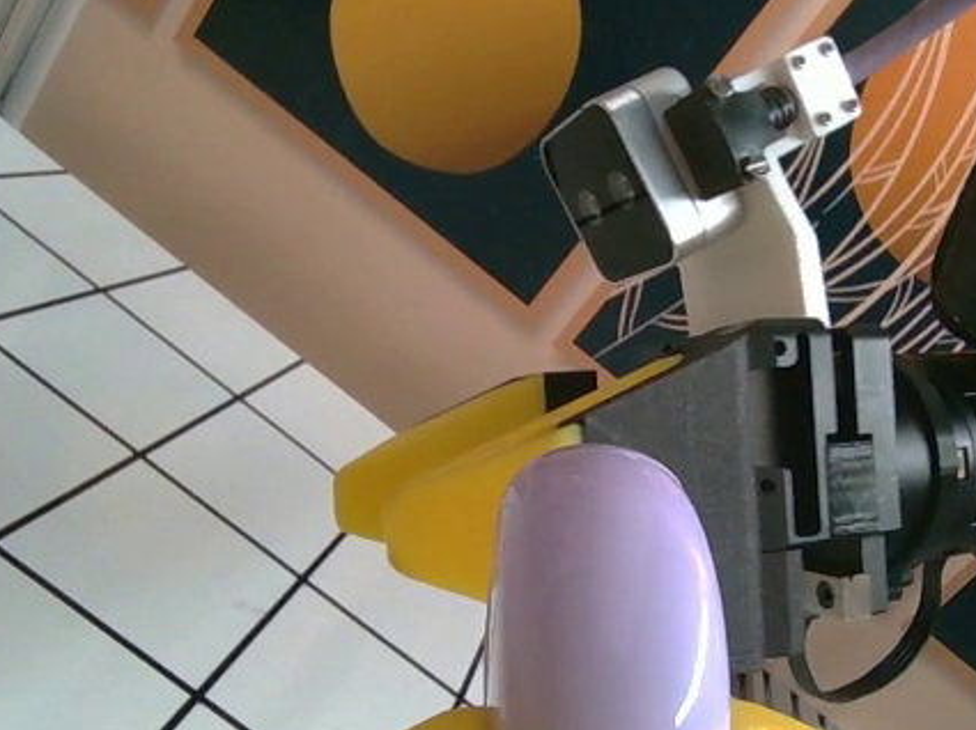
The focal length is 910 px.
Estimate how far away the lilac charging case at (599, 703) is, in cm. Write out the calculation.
Physical size ≈ 2.0 cm
Edges: (490, 703), (729, 703)
Size in the image = 729 - 490 = 239 px
Distance from the camera = focal length × physical size / size in the image = 910 × 2.0 / 239 = 7.6 cm
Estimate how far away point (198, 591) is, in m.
0.403
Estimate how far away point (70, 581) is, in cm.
36.1
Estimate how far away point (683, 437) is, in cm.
15.9
